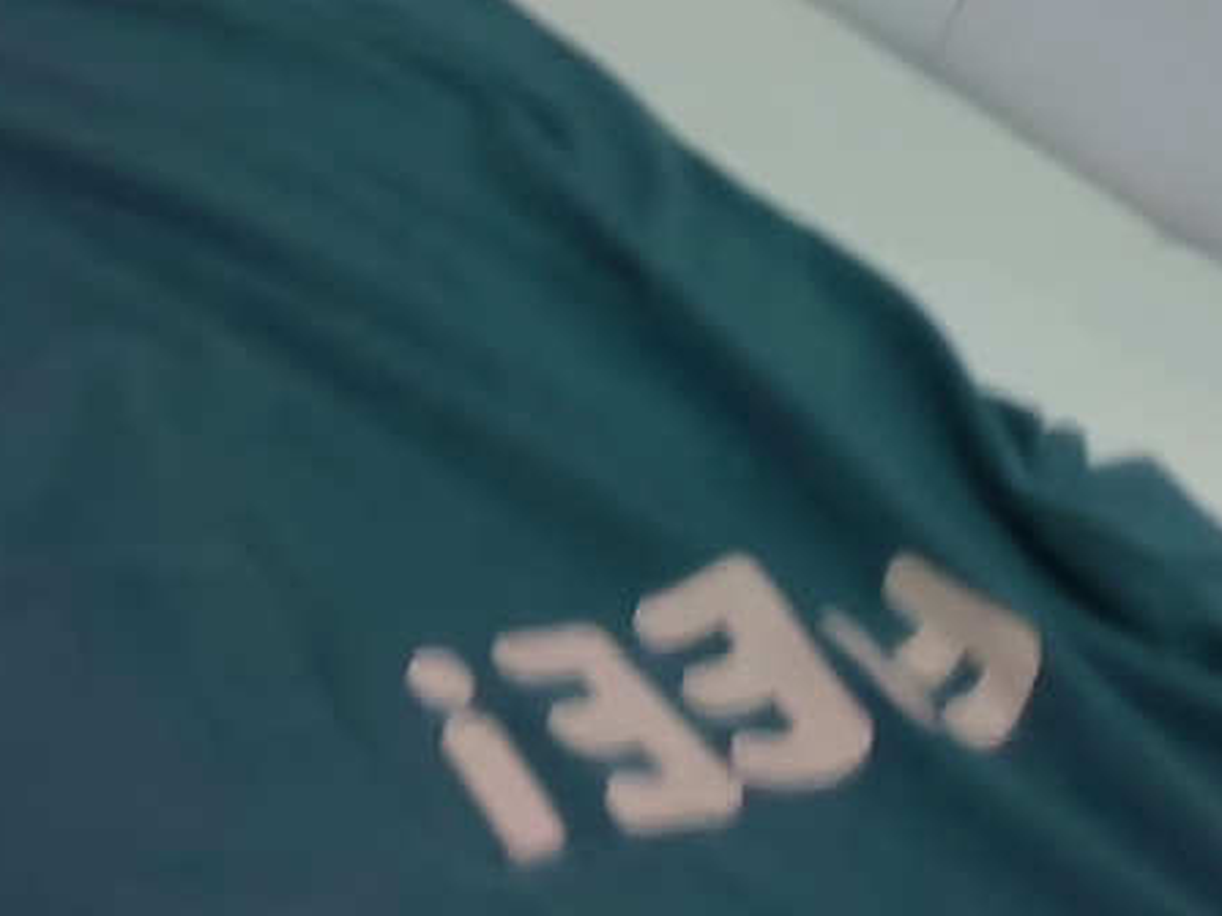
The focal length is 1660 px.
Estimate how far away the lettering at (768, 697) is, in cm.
37.3
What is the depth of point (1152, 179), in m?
0.936
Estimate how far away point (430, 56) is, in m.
0.618
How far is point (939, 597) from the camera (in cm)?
40.3
